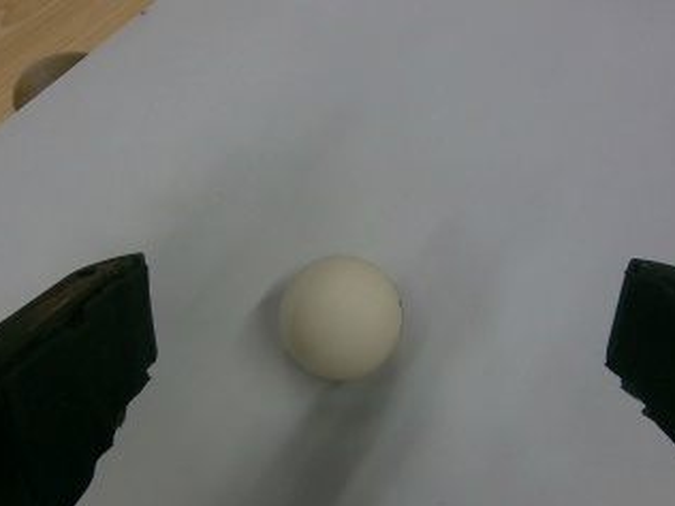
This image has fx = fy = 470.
What width must the gripper clear to close on the white ping-pong ball?
Roughly 3.9 cm.
What distance is the white ping-pong ball from the camera at?
Roughly 13.6 cm.
